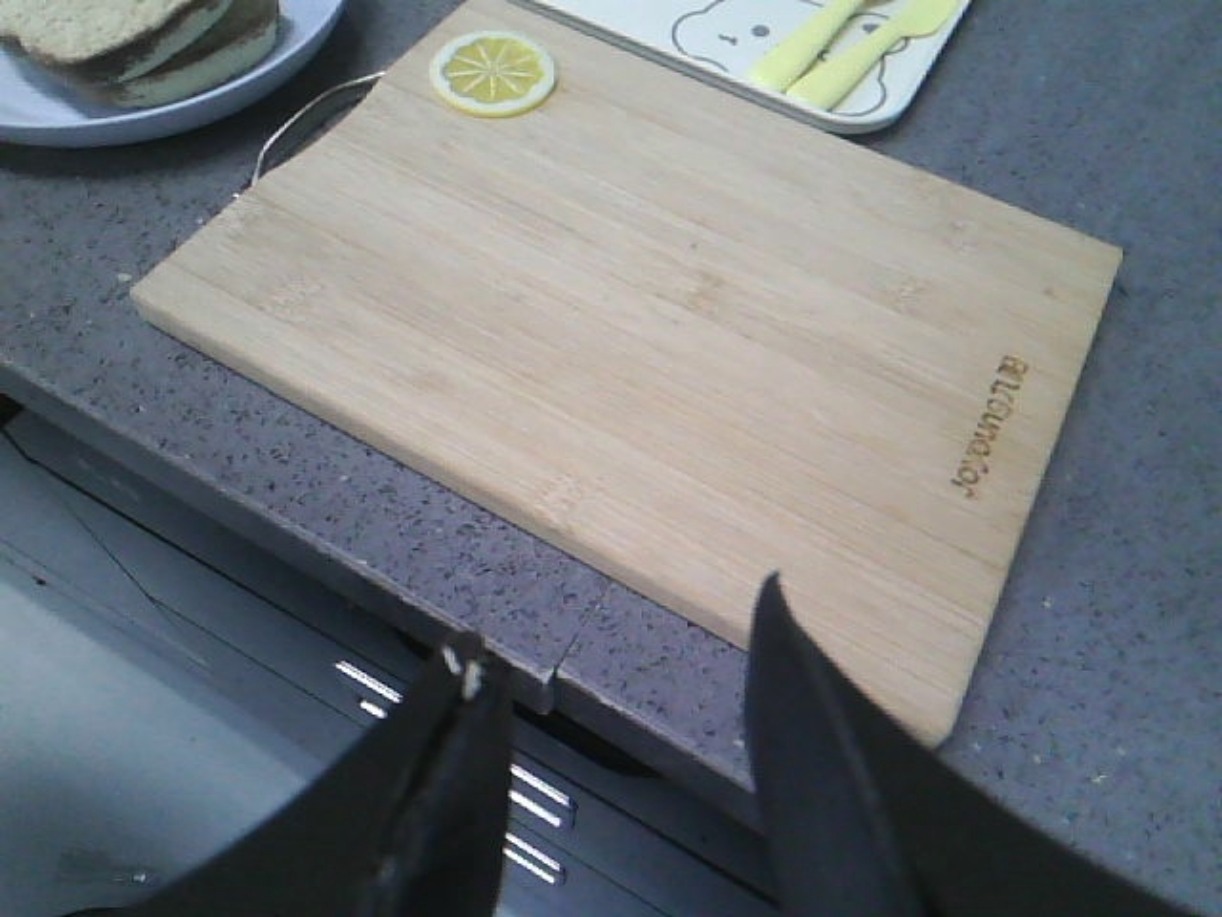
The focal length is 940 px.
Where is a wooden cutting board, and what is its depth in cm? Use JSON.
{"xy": [650, 325], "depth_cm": 36.7}
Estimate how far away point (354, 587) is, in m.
0.335
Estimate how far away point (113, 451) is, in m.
0.365
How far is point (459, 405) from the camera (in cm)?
34.3
